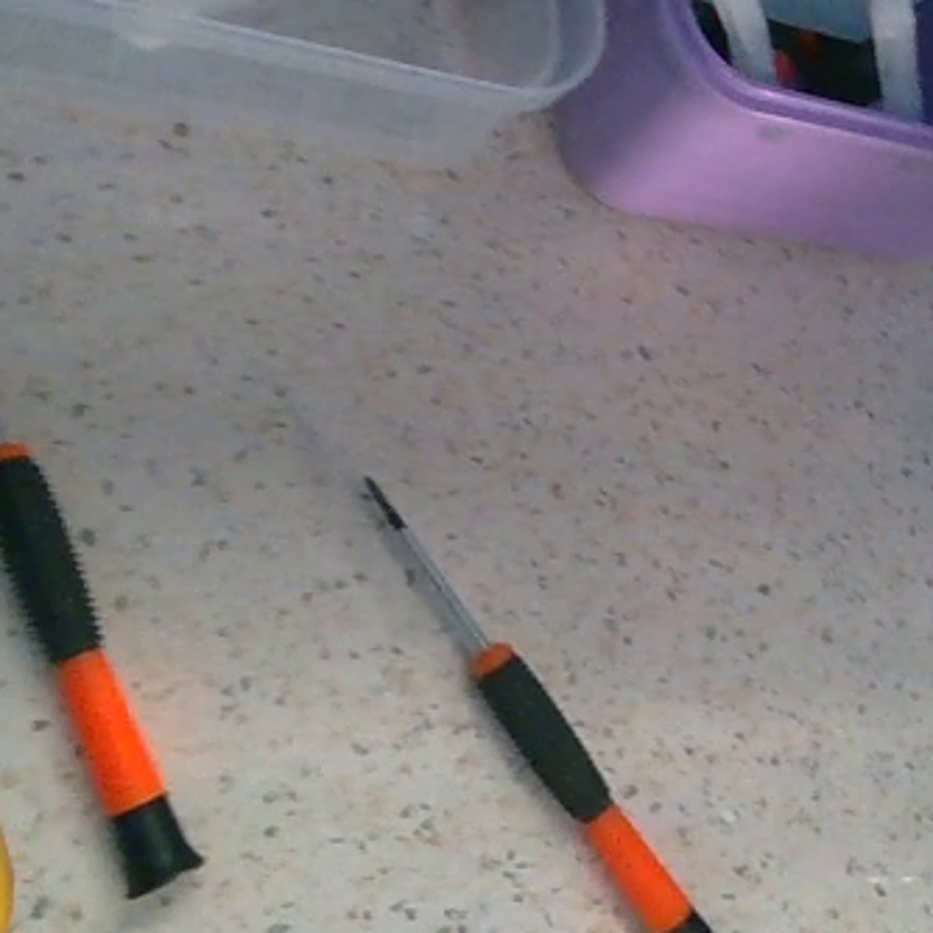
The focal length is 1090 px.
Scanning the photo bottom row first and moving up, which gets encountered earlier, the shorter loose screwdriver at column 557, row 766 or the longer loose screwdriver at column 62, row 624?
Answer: the shorter loose screwdriver
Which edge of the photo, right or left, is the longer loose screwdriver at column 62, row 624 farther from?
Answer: right
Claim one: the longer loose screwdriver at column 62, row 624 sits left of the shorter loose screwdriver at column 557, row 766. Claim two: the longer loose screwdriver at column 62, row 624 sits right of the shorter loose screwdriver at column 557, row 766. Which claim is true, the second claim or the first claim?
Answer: the first claim
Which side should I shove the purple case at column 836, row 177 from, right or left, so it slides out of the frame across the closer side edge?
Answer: left
